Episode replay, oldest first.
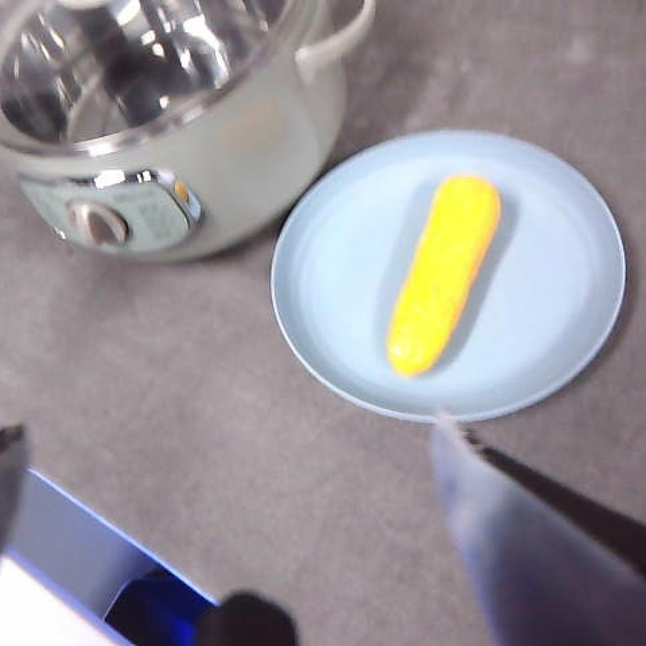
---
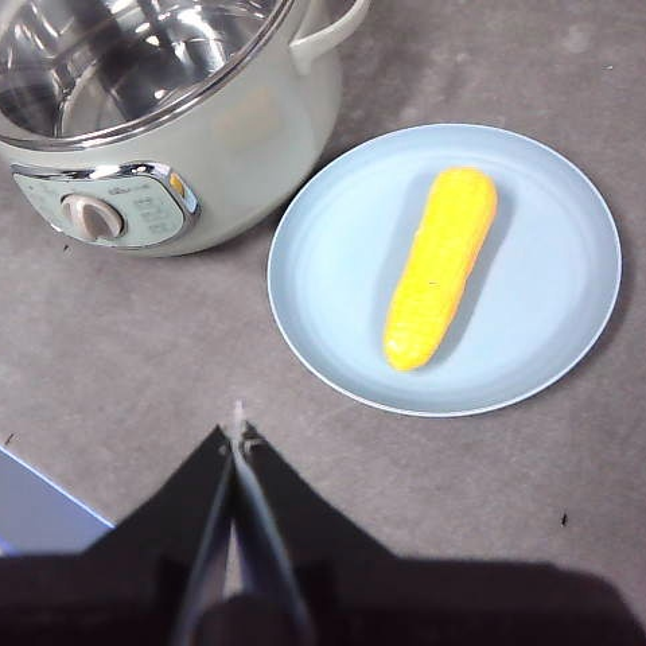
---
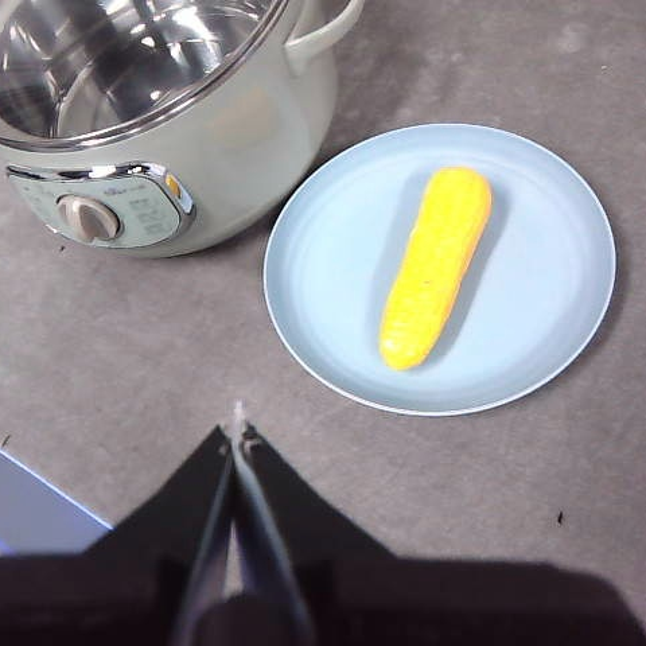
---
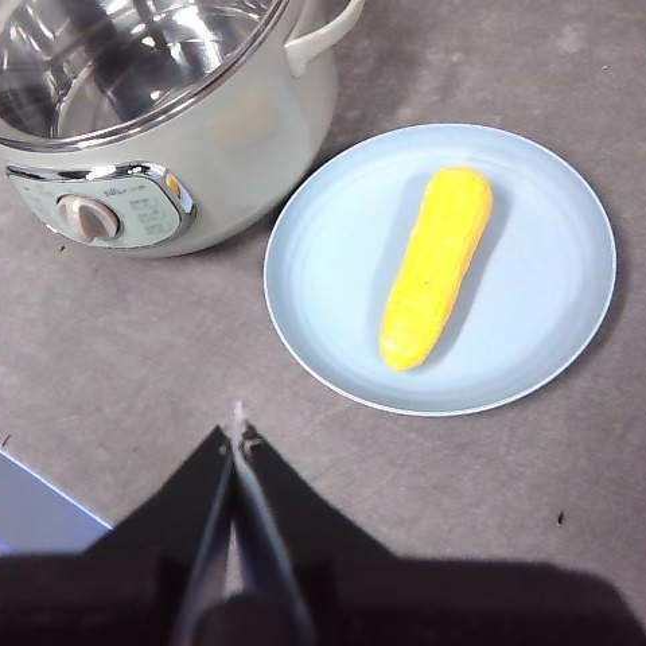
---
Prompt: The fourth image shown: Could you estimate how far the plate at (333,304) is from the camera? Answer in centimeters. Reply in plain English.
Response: The camera is 39.2cm from the plate at (333,304).

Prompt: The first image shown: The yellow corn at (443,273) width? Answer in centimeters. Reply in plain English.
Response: About 3.7cm, judging by the image.

